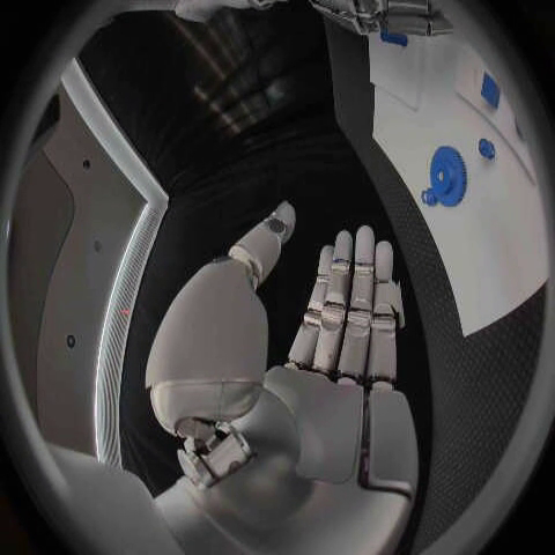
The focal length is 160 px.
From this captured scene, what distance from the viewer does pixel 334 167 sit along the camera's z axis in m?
0.809

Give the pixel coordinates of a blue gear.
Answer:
[444, 176]

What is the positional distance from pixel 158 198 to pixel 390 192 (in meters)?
1.882

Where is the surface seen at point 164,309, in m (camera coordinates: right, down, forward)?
(-0.766, 0.162, 0.877)

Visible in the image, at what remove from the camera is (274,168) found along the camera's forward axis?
37.94 inches

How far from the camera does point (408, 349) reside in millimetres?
368

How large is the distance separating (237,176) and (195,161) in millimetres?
544

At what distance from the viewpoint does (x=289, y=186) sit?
0.861 metres

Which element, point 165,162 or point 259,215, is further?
point 165,162

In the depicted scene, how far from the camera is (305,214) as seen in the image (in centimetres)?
76.3

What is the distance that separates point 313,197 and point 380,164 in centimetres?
55.3

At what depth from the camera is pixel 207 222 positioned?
1.001 m

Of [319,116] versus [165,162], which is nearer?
[319,116]

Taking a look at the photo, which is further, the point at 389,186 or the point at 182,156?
the point at 182,156

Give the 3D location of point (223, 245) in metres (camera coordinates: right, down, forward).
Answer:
(-0.324, -0.153, 0.868)

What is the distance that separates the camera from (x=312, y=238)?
27.87 inches

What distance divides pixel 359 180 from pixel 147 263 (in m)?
1.765

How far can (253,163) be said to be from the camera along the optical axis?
1.065 metres
